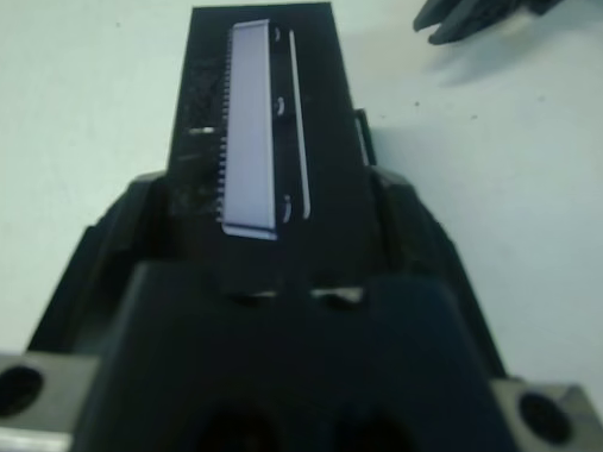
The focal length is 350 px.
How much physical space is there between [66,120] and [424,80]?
0.842 ft

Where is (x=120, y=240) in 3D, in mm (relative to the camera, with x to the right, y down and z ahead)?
(-41, 3, 76)

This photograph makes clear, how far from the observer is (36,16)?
27.7cm

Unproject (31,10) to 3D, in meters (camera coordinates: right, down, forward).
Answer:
(-0.241, -0.193, 0.279)

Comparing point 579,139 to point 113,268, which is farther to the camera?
point 579,139

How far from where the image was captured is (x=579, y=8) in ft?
0.716

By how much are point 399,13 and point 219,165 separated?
20.4 cm

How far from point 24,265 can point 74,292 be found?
0.700 feet

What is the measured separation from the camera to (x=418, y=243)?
8.3 cm

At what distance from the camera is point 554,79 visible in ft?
0.693

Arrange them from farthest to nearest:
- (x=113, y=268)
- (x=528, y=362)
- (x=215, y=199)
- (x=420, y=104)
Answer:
(x=420, y=104), (x=528, y=362), (x=215, y=199), (x=113, y=268)

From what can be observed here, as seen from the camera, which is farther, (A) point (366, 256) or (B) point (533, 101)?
(B) point (533, 101)

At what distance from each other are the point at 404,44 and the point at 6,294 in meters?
0.314

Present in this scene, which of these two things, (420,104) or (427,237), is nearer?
(427,237)

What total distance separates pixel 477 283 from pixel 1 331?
0.292m

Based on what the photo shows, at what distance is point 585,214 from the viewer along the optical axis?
194mm

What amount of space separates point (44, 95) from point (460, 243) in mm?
316

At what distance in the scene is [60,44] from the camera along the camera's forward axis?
26.6 centimetres

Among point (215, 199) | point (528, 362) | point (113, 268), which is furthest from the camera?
point (528, 362)

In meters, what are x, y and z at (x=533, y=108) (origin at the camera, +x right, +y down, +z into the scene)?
(0.131, -0.067, 0.209)

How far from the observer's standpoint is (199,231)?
88 mm

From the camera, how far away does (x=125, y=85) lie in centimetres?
24.8

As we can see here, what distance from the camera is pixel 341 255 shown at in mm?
86
